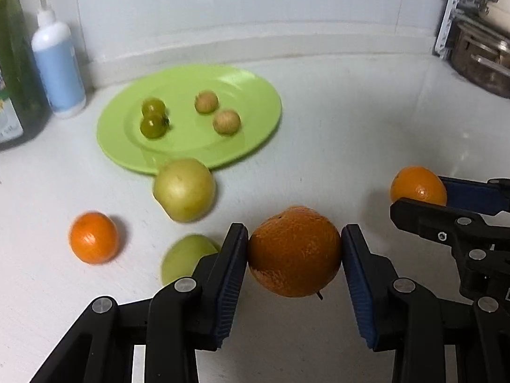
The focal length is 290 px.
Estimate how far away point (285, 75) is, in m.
0.43
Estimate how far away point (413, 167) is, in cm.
16.3
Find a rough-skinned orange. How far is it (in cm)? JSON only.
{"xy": [294, 251], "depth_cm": 10.2}
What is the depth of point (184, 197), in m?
0.20
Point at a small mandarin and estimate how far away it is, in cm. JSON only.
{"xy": [94, 237], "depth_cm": 16.4}
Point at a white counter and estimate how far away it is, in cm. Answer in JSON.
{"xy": [345, 130], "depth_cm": 33.9}
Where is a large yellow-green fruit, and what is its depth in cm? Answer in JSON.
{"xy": [184, 189], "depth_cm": 19.6}
